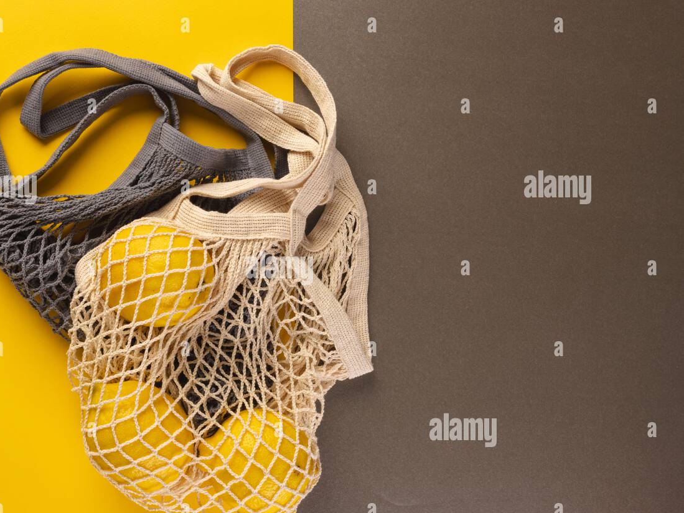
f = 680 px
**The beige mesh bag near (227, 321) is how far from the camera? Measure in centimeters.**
51.1cm from the camera.

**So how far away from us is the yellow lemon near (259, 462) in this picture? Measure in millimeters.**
Close to 478mm.

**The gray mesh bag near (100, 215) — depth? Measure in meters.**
Its depth is about 0.502m.

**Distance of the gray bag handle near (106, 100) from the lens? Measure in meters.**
Around 0.523m.

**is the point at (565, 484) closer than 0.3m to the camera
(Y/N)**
N.

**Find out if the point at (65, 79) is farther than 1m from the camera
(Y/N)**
N.

